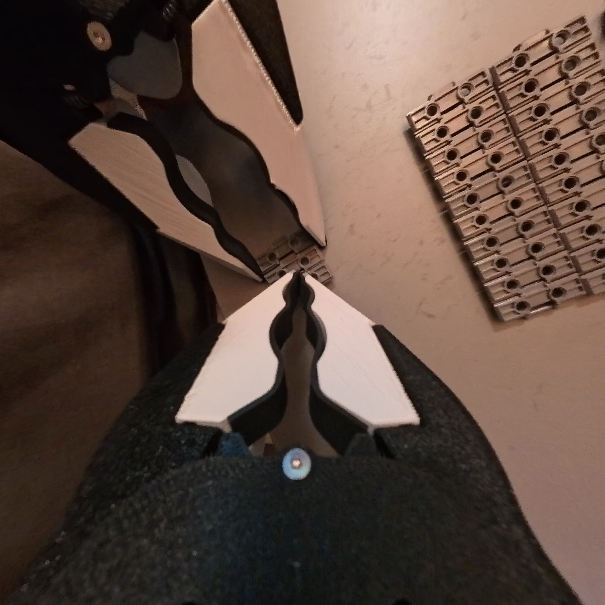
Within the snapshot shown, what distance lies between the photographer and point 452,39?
128 mm

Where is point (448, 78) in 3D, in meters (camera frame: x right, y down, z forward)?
(0.075, -0.115, 0.131)

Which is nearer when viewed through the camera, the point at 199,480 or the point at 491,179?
the point at 199,480

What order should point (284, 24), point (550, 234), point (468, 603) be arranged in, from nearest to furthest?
point (468, 603)
point (550, 234)
point (284, 24)

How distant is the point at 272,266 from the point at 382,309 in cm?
7.3

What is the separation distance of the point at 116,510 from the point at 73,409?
141 mm

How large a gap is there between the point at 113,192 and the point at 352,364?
0.384 feet

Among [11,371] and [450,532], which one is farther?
[11,371]

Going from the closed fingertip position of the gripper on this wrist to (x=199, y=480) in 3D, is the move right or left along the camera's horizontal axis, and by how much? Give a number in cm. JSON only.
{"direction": "left", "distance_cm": 2.0}

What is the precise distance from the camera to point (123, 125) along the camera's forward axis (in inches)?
3.70

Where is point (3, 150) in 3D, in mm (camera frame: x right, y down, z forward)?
(-176, -90, 150)

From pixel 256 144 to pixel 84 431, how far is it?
0.605 feet

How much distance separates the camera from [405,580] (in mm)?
38

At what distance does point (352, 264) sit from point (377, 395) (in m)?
0.096

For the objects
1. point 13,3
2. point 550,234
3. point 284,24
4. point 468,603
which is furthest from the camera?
point 284,24

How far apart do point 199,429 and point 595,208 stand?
0.620 ft

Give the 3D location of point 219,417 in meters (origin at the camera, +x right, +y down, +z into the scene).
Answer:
(-0.021, 0.029, 0.064)

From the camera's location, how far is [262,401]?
0.223 feet

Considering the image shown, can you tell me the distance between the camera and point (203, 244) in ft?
0.420

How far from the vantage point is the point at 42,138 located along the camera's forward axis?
8.9 centimetres

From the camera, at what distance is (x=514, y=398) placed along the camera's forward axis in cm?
14.2

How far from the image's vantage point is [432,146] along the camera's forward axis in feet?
0.423

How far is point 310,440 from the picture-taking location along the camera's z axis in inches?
6.82

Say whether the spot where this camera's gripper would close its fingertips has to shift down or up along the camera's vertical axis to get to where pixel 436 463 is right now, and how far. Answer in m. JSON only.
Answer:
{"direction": "down", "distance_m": 0.050}

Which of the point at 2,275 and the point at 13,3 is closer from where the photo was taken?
the point at 13,3

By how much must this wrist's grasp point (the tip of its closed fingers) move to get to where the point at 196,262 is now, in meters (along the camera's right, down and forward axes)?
(-0.078, -0.015, 0.034)

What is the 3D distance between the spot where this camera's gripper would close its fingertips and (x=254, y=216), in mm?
52
